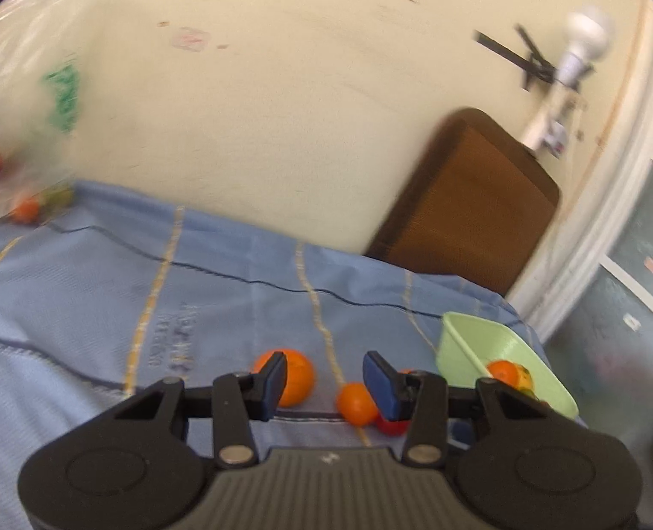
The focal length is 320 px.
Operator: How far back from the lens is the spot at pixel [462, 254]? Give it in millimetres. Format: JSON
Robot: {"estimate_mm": 496}
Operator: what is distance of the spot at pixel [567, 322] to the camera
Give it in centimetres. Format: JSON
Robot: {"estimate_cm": 52.4}
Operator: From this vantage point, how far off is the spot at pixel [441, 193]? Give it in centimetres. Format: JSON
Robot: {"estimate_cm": 42.0}
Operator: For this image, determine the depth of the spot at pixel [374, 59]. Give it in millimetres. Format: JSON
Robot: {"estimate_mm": 319}
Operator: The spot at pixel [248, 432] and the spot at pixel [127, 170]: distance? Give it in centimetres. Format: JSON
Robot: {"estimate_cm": 35.9}
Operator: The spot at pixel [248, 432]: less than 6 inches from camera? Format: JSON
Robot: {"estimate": true}
